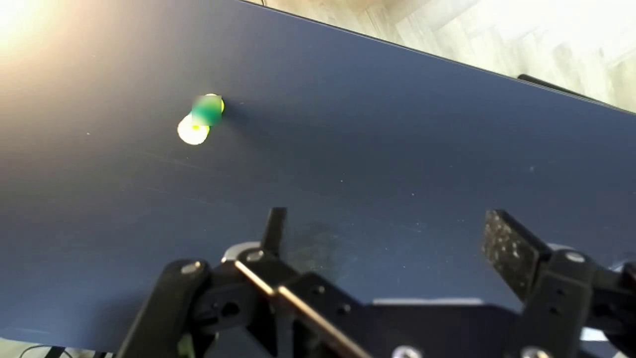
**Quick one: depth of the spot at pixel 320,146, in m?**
0.555 meters

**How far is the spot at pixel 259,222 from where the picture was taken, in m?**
0.612 meters

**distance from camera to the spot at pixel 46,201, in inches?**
22.5 inches

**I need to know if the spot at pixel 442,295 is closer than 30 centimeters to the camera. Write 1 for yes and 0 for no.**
0

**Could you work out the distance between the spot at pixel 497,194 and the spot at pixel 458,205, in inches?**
2.6 inches

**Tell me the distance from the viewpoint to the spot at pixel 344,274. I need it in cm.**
67.0 centimeters

